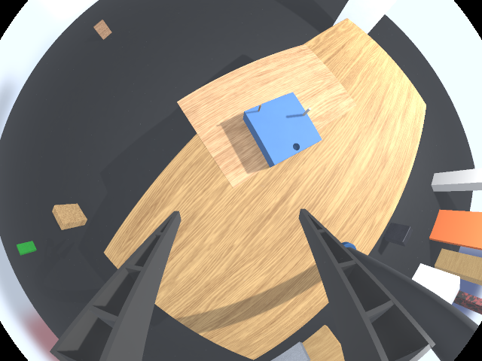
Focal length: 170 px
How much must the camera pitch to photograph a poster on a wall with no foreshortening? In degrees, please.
roughly 86 degrees

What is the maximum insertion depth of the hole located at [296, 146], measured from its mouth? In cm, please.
roughly 2.1 cm

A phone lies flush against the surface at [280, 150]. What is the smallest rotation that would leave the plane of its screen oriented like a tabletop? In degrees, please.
roughly 0 degrees

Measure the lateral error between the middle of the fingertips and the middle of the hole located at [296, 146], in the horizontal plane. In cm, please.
roughly 19.1 cm

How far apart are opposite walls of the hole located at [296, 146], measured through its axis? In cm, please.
roughly 1.8 cm

